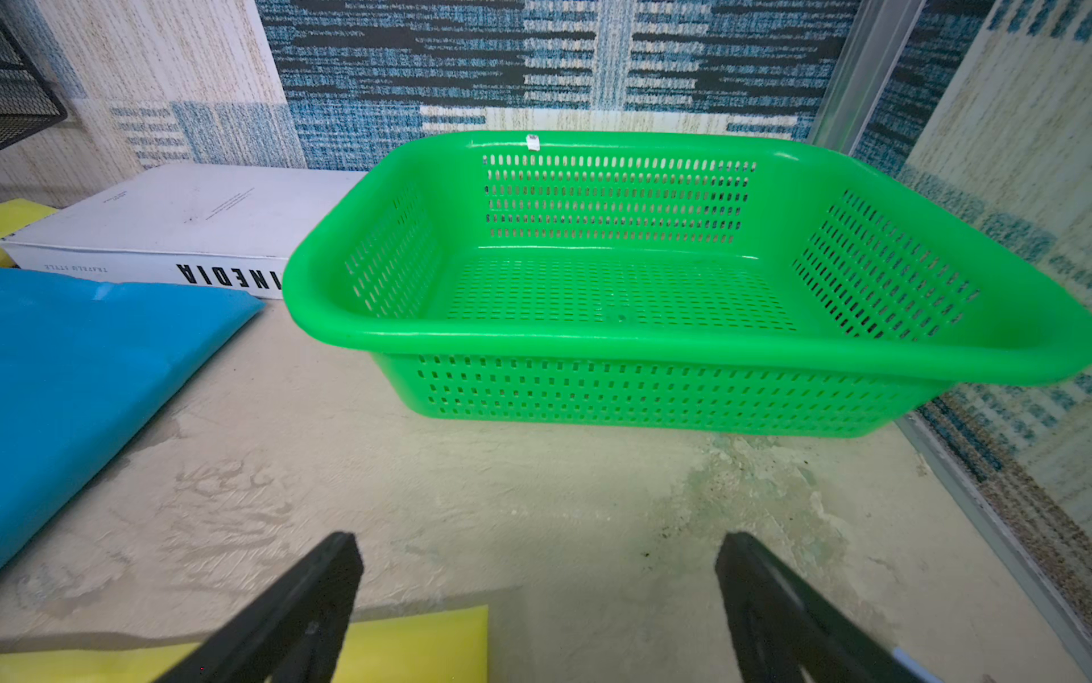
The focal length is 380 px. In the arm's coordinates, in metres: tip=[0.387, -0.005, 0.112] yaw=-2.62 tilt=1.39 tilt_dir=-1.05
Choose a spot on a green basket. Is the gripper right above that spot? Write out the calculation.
Green basket: at (651, 345)
Spot straight below the gripper: (536, 681)
Error right in the picture ~ 0.044 m
Error up in the picture ~ 0.079 m
Picture right, in the arm's axes = (cos(yaw), sin(yaw)) = (cos(-2.62), sin(-2.62)) = (-0.867, -0.498)
Picture up, in the arm's axes = (-sin(yaw), cos(yaw)) = (0.498, -0.867)
Move = error right * picture right + error up * picture up = 0.044 * (-0.867, -0.498) + 0.079 * (0.498, -0.867) = (0.001, -0.090) m
New position = tip + move = (0.387, -0.005) + (0.001, -0.090) = (0.388, -0.095) m
Length of the move = sqrt(0.001**2 + (-0.090)**2) = 0.090 m
Lined up (within 0.02 m)? 0.090 >= 0.02, so no
